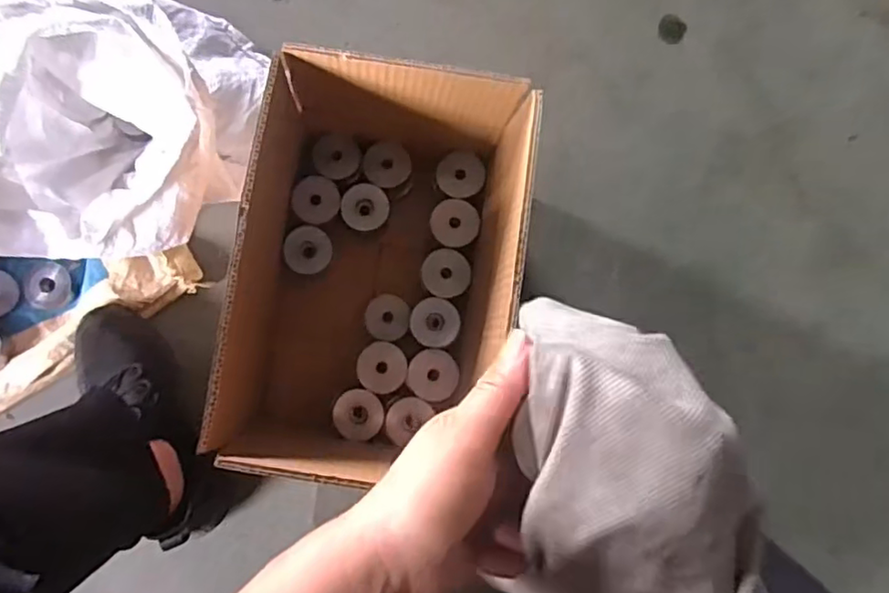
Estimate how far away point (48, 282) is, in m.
0.647
